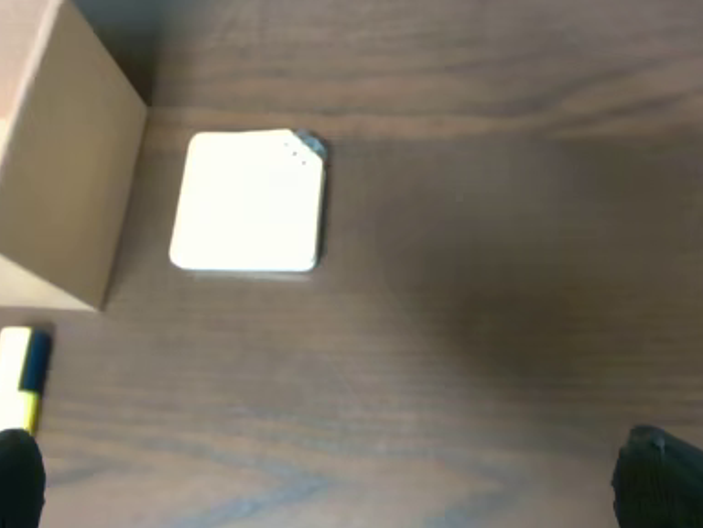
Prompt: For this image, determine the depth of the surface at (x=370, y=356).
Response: 293 mm

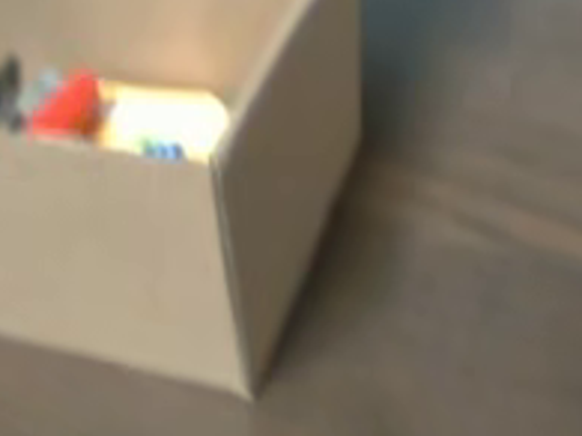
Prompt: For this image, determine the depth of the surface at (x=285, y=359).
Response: 321 mm

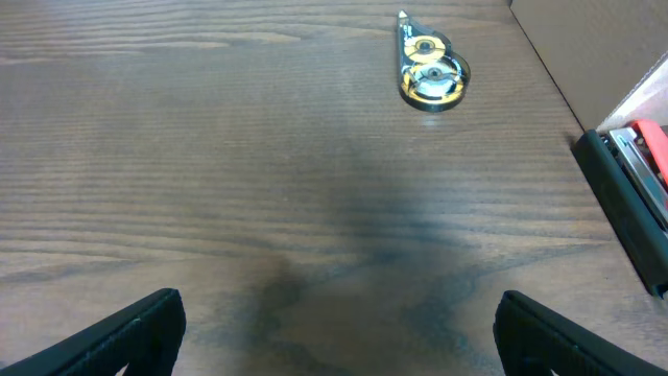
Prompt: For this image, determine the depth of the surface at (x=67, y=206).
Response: 215 mm

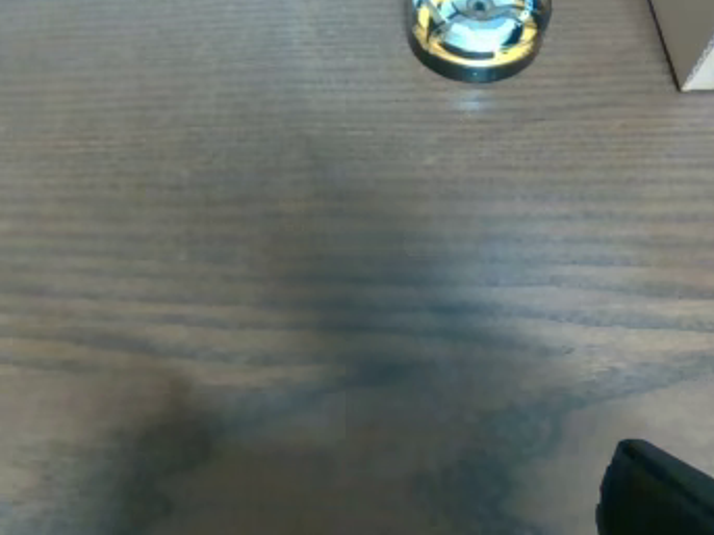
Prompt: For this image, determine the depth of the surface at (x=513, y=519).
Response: 171 mm

